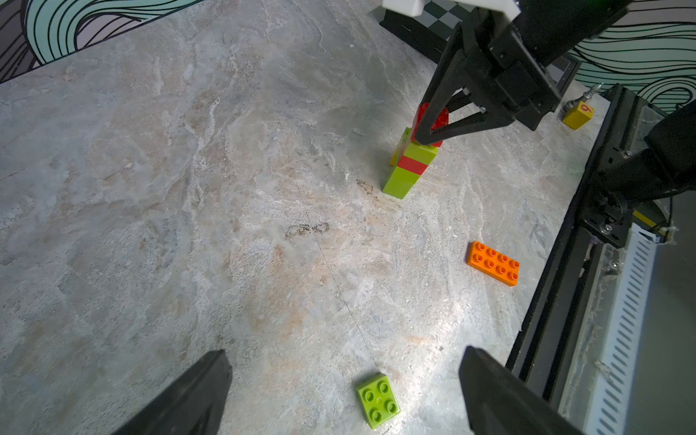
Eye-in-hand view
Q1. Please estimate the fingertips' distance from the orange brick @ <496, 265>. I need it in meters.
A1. Looks like 0.300 meters.

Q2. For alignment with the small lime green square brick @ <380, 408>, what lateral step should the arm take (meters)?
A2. Just about 0.037 meters to the right.

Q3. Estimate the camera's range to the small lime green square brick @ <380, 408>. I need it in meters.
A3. About 0.243 meters.

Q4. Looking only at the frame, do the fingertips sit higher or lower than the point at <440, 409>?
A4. The fingertips are higher in the frame.

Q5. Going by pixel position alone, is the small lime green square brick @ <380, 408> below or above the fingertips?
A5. In the image, the small lime green square brick @ <380, 408> is below the fingertips.

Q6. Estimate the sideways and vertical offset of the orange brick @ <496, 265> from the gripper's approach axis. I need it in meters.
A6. Shift 0.201 meters to the right and 0.104 meters down.

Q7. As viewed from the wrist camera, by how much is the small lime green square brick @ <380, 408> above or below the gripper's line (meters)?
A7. A correction of 0.177 meters down.

